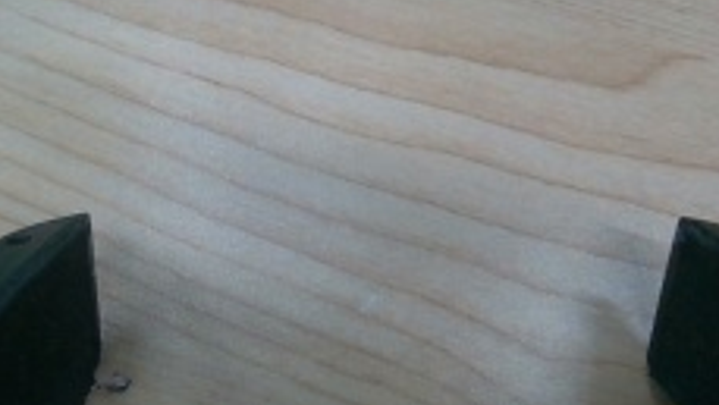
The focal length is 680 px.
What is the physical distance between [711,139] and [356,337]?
0.07m

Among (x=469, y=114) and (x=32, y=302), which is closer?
(x=32, y=302)

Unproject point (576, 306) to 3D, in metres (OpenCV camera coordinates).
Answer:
(0.033, 0.016, 0.107)

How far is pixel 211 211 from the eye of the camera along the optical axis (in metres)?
0.11

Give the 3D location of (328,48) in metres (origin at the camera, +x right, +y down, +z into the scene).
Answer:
(-0.006, -0.029, 0.129)

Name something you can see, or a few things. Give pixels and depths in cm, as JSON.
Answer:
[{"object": "tabletop", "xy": [459, 86], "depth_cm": 12.6}]

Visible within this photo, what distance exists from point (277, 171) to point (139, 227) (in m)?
0.03

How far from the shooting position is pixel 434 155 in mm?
119

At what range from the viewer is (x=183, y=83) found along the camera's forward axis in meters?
0.12

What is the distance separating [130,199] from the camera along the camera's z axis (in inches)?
4.37

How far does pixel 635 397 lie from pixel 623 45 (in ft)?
0.22

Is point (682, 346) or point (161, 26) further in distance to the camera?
point (161, 26)

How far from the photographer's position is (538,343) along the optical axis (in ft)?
0.34

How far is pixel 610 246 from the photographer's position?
11.2 cm

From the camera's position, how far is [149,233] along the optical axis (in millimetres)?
108

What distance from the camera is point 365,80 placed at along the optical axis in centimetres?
12.6

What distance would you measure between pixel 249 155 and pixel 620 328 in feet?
0.21

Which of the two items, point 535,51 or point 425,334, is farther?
point 535,51
